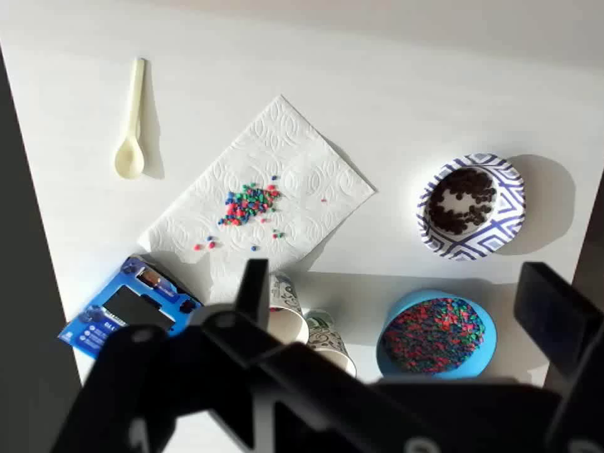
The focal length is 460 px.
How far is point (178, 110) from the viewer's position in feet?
1.865

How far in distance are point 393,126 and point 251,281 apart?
495 millimetres

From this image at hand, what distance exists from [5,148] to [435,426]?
1308 mm

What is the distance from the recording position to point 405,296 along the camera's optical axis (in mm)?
697

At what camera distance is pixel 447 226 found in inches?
25.58

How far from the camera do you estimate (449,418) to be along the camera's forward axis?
0.085 meters

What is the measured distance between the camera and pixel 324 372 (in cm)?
8.9

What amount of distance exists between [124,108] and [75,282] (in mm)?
262

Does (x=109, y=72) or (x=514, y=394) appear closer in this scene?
(x=514, y=394)

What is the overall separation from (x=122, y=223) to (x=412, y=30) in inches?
17.44

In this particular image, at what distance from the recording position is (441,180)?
58.8 cm

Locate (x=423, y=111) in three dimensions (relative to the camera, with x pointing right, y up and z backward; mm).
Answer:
(154, 146, -587)

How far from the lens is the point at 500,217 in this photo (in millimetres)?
638

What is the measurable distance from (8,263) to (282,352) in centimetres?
139.6

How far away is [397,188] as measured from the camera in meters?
0.629

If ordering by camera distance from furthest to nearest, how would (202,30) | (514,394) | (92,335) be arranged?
(92,335)
(202,30)
(514,394)

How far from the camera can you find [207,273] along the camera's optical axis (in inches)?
26.16

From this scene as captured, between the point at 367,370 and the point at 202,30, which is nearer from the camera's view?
the point at 202,30

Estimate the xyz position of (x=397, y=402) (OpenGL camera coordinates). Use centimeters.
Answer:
(1.6, -3.0, -7.9)

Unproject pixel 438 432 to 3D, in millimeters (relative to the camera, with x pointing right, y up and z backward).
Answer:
(21, -32, -72)

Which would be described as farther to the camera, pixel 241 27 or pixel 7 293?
pixel 7 293

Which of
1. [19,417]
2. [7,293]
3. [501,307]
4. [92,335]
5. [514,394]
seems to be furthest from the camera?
[19,417]

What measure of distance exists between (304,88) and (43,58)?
0.993 feet
